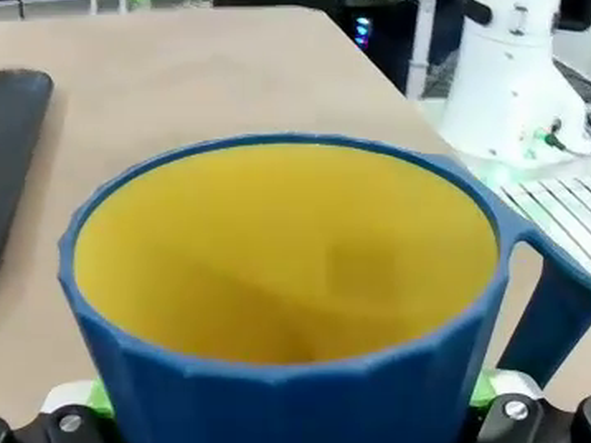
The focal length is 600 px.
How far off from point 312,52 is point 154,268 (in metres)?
0.533

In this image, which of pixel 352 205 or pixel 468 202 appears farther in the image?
pixel 352 205

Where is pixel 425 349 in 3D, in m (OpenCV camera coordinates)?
(0.016, 0.016, 0.073)

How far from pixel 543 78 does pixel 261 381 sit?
0.704 m

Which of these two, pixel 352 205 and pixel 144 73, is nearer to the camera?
pixel 352 205

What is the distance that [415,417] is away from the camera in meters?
0.080

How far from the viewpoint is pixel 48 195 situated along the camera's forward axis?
0.367 m

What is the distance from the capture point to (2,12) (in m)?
3.714

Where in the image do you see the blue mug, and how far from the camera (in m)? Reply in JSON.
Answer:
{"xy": [289, 321], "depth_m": 0.146}

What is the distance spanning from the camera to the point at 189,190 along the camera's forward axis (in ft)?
0.424

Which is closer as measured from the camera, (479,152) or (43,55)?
(43,55)

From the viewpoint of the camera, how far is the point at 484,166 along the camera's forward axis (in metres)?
0.702

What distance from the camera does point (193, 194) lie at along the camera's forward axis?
13.0 centimetres

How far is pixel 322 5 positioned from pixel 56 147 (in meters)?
1.465

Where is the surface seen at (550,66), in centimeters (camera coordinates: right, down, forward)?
(31.7, -18.6, 67.7)

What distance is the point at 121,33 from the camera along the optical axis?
655 millimetres

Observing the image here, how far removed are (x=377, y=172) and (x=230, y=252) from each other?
0.039 metres

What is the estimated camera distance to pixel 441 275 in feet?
0.393
